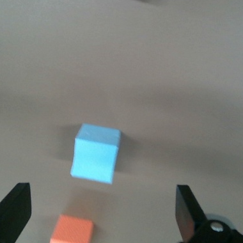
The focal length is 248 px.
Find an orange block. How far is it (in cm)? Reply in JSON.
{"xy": [71, 235], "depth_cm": 41.3}
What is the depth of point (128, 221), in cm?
44.3
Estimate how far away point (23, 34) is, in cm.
36.4
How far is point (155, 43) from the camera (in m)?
0.36
